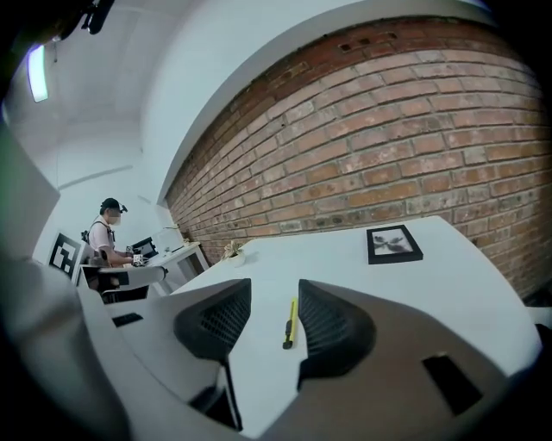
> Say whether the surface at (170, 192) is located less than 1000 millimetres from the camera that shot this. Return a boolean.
False
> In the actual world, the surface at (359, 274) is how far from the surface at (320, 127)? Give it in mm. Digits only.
438
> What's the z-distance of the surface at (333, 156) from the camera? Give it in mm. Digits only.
377
